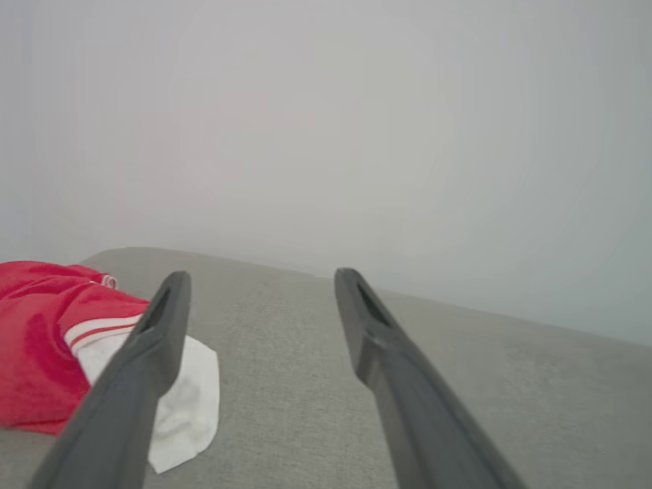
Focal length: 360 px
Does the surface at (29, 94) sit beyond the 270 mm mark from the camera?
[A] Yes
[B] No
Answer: A
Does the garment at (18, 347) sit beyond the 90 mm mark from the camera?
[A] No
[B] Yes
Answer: B
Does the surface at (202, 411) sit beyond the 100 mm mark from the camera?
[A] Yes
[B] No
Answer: A
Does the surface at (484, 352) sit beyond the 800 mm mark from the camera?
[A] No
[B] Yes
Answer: A
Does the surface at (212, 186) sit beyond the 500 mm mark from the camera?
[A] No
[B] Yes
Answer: B
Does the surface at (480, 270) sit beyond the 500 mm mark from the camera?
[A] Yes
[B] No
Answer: A
